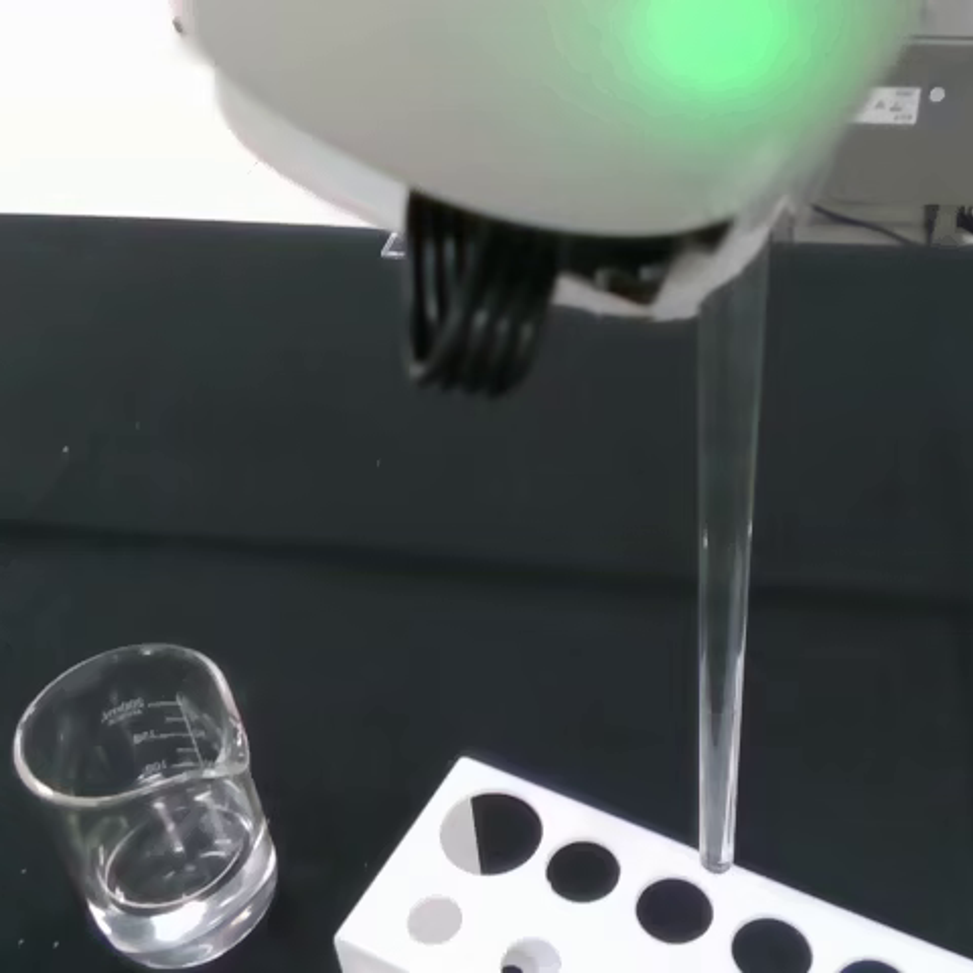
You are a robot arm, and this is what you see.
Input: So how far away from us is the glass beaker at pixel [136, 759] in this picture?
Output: Approx. 45.3 centimeters
